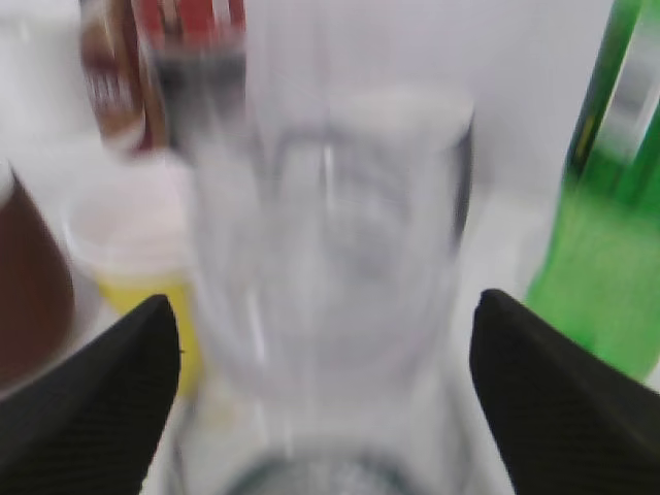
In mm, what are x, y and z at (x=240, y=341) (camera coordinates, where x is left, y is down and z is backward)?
(40, 50, -224)

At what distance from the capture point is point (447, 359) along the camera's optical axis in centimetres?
21.5

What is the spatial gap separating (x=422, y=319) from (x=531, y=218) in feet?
0.347

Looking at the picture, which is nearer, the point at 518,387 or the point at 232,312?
the point at 518,387

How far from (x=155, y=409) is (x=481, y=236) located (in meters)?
0.210

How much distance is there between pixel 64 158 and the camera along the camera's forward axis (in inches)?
14.56

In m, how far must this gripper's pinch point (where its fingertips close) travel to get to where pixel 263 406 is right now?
0.095

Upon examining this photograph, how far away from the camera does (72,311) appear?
24.3 cm

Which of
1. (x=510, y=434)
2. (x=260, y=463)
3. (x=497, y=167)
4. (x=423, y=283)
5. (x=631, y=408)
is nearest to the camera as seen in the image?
(x=631, y=408)

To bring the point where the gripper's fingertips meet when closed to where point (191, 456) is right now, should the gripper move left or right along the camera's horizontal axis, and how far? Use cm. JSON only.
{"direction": "left", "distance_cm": 5.1}

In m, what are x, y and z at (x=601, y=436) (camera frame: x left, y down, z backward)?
(-0.037, 0.028, -0.069)

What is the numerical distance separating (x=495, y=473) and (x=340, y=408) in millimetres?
59

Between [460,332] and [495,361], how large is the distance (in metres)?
0.122

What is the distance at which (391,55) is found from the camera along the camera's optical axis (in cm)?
36.2

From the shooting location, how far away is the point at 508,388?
101mm

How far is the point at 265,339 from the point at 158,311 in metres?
0.120

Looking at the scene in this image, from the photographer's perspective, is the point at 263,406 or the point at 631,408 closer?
the point at 631,408

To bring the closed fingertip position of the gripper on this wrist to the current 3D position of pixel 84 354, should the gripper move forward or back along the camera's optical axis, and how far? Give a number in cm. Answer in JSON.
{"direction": "back", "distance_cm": 2.9}

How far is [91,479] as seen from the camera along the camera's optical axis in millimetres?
81

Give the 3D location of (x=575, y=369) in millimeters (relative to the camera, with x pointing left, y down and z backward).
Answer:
(-40, 23, -84)

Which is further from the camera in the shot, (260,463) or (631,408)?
(260,463)

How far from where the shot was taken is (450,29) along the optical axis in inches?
13.20

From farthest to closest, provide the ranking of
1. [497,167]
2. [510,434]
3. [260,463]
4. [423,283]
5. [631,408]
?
[497,167]
[423,283]
[260,463]
[510,434]
[631,408]

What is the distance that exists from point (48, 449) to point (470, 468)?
152 millimetres

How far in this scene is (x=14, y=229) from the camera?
0.213 metres

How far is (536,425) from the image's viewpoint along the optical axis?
0.090 m

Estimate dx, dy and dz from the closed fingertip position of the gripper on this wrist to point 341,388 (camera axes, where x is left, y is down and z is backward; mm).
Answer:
(-5, 39, -84)
